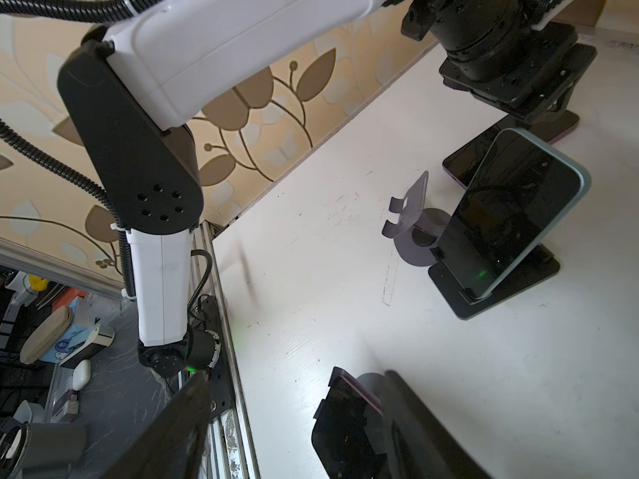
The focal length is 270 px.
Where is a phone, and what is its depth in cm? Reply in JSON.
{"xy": [529, 183], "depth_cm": 20.2}
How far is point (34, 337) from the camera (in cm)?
71.0
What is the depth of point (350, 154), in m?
0.514
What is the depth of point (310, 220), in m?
0.498
